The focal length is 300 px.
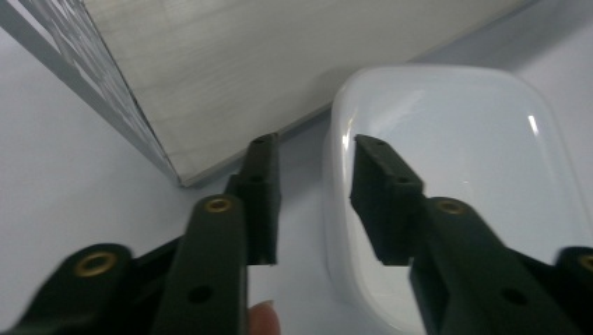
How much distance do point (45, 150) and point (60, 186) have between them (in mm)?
26

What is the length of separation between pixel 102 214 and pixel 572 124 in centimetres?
33.1

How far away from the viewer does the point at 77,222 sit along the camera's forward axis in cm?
17.2

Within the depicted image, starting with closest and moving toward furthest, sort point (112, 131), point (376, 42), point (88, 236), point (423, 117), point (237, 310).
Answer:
point (237, 310)
point (423, 117)
point (88, 236)
point (112, 131)
point (376, 42)

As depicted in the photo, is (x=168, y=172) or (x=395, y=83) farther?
(x=168, y=172)

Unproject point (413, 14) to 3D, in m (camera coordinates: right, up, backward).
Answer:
(0.088, 0.116, -0.227)

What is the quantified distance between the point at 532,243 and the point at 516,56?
0.184 metres

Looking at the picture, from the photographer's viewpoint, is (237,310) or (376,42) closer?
(237,310)

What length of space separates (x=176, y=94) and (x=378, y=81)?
122mm

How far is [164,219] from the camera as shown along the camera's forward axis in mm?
178

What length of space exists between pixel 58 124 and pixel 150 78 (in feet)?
0.211

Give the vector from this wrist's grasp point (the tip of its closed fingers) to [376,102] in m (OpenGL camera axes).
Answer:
(0.033, 0.026, -0.034)

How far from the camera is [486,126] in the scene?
0.143 m

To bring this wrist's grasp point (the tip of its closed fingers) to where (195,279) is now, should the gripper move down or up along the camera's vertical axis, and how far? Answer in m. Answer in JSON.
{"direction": "down", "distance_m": 0.025}

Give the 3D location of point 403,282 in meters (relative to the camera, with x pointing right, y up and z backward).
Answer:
(0.042, -0.045, -0.119)

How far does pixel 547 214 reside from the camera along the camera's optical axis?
13.3 centimetres

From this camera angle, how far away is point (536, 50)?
247 millimetres

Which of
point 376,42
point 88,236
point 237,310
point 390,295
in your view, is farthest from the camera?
point 376,42

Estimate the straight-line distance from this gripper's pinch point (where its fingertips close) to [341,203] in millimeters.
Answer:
32

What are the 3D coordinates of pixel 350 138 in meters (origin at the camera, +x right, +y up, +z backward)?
(0.024, 0.013, -0.136)

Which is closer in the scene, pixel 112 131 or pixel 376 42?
pixel 112 131

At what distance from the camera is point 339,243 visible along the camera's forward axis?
180 millimetres

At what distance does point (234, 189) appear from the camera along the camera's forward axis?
0.278 ft

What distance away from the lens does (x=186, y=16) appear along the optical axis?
0.681 ft

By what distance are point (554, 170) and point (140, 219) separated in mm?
216

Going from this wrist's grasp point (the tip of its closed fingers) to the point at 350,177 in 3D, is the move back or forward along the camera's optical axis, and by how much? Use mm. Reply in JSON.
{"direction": "forward", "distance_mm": 23}

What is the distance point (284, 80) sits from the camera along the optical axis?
19.9cm
